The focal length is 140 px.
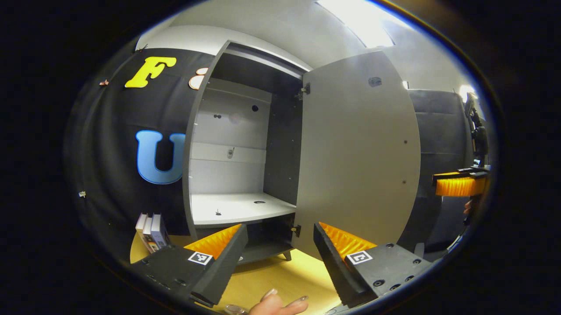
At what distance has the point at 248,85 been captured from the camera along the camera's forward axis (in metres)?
0.615

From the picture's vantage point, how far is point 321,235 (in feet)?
0.365

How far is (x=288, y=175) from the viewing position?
54.9cm

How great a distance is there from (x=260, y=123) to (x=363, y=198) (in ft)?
1.941

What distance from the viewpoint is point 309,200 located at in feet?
1.430

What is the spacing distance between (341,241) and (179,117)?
831mm

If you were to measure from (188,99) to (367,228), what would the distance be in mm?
1001

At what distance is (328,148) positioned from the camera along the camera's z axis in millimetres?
395

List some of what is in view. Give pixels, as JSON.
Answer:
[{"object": "yellow table", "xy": [280, 275]}]

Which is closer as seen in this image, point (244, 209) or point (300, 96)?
point (244, 209)

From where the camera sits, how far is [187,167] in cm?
25.4

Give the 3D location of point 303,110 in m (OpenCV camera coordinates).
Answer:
(0.089, -0.210, 0.489)

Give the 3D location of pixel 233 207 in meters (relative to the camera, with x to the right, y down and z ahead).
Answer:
(-0.154, 0.179, 0.424)

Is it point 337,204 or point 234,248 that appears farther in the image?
point 337,204

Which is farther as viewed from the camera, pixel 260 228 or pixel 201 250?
pixel 260 228

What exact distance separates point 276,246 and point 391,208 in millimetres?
441

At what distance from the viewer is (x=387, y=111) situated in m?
0.249

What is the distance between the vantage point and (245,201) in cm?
51.7
